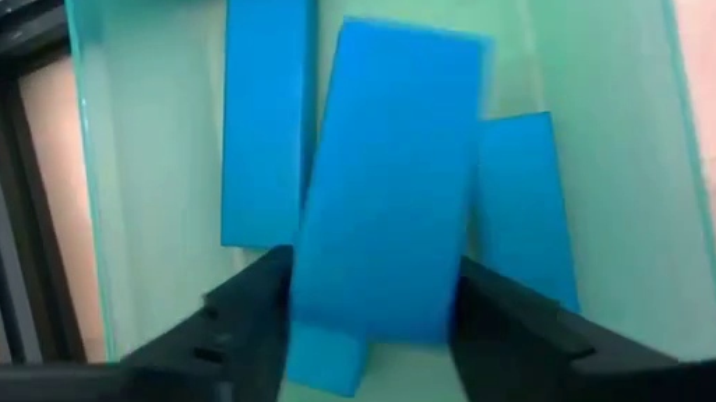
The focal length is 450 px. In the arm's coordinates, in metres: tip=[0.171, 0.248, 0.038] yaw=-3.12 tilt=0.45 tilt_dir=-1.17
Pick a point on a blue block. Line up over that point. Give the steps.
Blue block: at (391, 180)
Going straight down, the gripper lands at: (366, 275)
Error right in the image: about 0.007 m
Error up in the image: about 0.020 m
Image right, in the arm's axes = (cos(yaw), sin(yaw)) = (cos(-3.12), sin(-3.12)) = (-1.000, -0.022)
Image up, in the arm's axes = (-sin(yaw), cos(yaw)) = (0.022, -1.000)
Move = error right * image right + error up * image up = 0.007 * (-1.000, -0.022) + 0.020 * (0.022, -1.000) = (-0.007, -0.020) m
Target = tip + move = (0.171, 0.248) + (-0.007, -0.020) = (0.164, 0.228) m
Distance to move = sqrt((-0.007)^2 + (-0.020)^2) = 0.021 m
Lined up before the move (within 0.02 m)? 0.021 >= 0.02, so no
